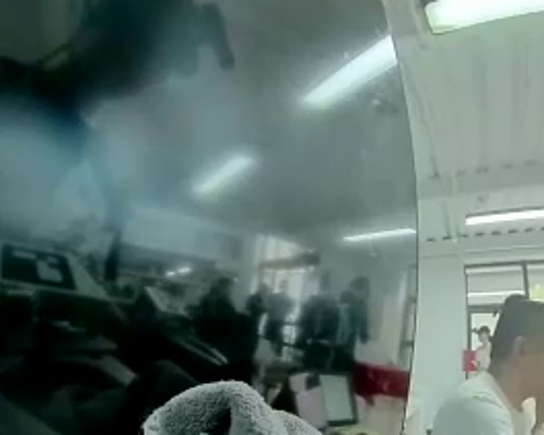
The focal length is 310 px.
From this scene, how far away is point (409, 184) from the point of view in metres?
0.28

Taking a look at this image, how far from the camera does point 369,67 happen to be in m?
0.29

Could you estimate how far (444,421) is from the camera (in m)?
0.70

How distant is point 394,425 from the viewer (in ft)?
0.69

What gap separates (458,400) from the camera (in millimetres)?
693

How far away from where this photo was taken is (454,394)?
724mm
